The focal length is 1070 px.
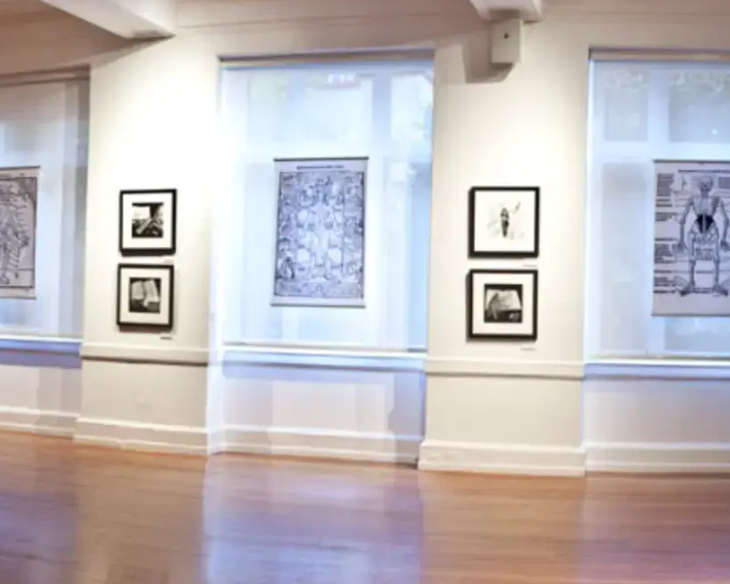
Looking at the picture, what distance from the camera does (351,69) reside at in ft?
33.5

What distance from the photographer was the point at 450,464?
961 centimetres

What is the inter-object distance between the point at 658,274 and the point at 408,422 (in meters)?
2.65

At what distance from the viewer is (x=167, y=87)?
10.3 meters

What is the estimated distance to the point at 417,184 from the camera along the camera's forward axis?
10116 mm

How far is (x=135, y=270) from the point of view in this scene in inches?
410

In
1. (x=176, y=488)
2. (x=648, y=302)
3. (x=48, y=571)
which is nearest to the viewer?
(x=48, y=571)

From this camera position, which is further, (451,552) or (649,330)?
(649,330)

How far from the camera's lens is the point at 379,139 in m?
10.2

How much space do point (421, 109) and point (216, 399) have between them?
3.43 metres

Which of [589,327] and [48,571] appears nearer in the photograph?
[48,571]

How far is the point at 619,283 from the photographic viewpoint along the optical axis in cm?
992

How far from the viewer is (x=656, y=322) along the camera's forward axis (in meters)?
9.93

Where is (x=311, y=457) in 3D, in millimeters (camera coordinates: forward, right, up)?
(10230, -515, -1571)

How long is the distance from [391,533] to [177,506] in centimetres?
165

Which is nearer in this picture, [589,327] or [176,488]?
[176,488]

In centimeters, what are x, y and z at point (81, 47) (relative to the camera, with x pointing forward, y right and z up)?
(1071, -290, 249)

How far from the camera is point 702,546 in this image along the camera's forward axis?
6977 millimetres

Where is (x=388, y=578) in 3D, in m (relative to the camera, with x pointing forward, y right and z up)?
(5.96, 0.12, -1.57)

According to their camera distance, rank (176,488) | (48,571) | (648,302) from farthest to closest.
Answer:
1. (648,302)
2. (176,488)
3. (48,571)

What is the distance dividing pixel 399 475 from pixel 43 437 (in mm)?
3991

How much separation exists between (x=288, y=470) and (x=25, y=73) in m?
5.15

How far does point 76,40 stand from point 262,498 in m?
5.34
